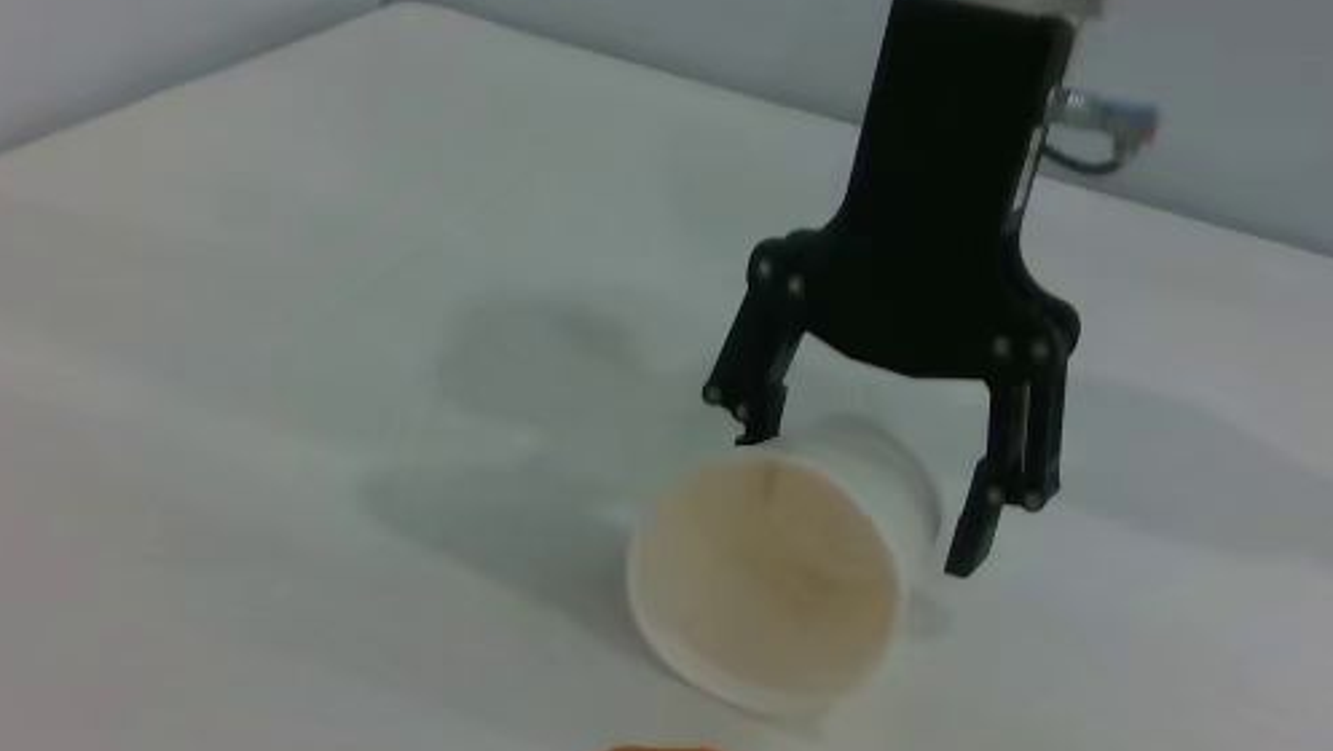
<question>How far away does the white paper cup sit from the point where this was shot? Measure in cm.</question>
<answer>44.8 centimetres</answer>
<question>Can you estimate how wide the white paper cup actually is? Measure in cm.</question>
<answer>8.7 centimetres</answer>
